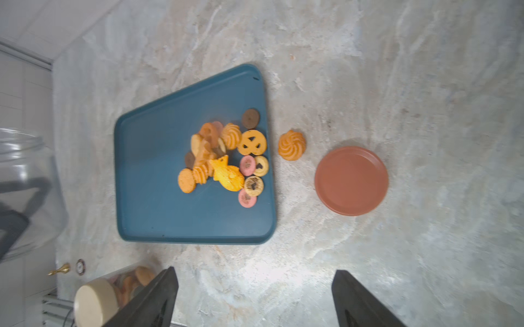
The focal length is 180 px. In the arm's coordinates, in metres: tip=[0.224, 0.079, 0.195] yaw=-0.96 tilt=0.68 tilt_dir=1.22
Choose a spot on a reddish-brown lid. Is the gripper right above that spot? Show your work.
Reddish-brown lid: pixel (351, 180)
Spot straight below the gripper: (309, 221)
Error right in the image: about 0.054 m
Error up in the image: about 0.053 m
Image right, in the arm's axes = (cos(yaw), sin(yaw)) = (cos(-0.96), sin(-0.96)) = (0.574, -0.819)
Image up, in the arm's axes = (-sin(yaw), cos(yaw)) = (0.819, 0.574)
Move = error right * image right + error up * image up = 0.054 * (0.574, -0.819) + 0.053 * (0.819, 0.574) = (0.074, -0.014) m
Goal = tip + move = (0.224, 0.079) + (0.074, -0.014) = (0.298, 0.065) m
Length of the move = sqrt(0.074^2 + (-0.014)^2) = 0.075 m
Lined up (within 0.02 m)? 0.075 >= 0.02, so no
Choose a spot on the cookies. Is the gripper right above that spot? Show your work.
Cookies: pixel (247, 165)
Spot straight below the gripper: (309, 221)
Error right in the image: about -0.091 m
Error up in the image: about 0.077 m
Image right, in the arm's axes = (cos(yaw), sin(yaw)) = (cos(-0.96), sin(-0.96)) = (0.574, -0.819)
Image up, in the arm's axes = (-sin(yaw), cos(yaw)) = (0.819, 0.574)
Move = error right * image right + error up * image up = -0.091 * (0.574, -0.819) + 0.077 * (0.819, 0.574) = (0.011, 0.119) m
Goal = tip + move = (0.224, 0.079) + (0.011, 0.119) = (0.235, 0.198) m
Length of the move = sqrt(0.011^2 + 0.119^2) = 0.120 m
Lined up (within 0.02 m)? 0.120 >= 0.02, so no
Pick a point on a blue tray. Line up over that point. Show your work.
Blue tray: pixel (147, 198)
Spot straight below the gripper: (309, 221)
Error right in the image: about -0.336 m
Error up in the image: about 0.023 m
Image right, in the arm's axes = (cos(yaw), sin(yaw)) = (cos(-0.96), sin(-0.96)) = (0.574, -0.819)
Image up, in the arm's axes = (-sin(yaw), cos(yaw)) = (0.819, 0.574)
Move = error right * image right + error up * image up = -0.336 * (0.574, -0.819) + 0.023 * (0.819, 0.574) = (-0.174, 0.288) m
Goal = tip + move = (0.224, 0.079) + (-0.174, 0.288) = (0.050, 0.367) m
Length of the move = sqrt((-0.174)^2 + 0.288^2) = 0.336 m
Already lined up (within 0.02 m)? 0.336 >= 0.02, so no
